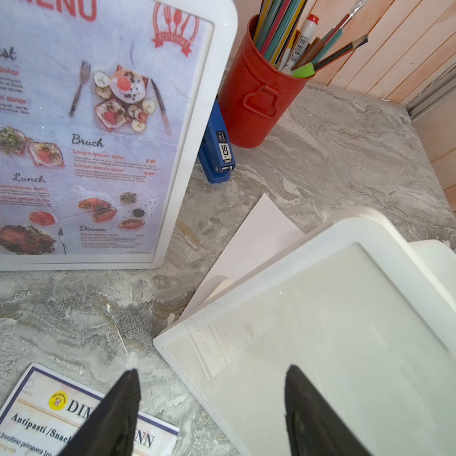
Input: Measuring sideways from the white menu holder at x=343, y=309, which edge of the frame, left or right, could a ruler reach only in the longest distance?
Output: left
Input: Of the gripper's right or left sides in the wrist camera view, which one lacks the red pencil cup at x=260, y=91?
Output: left
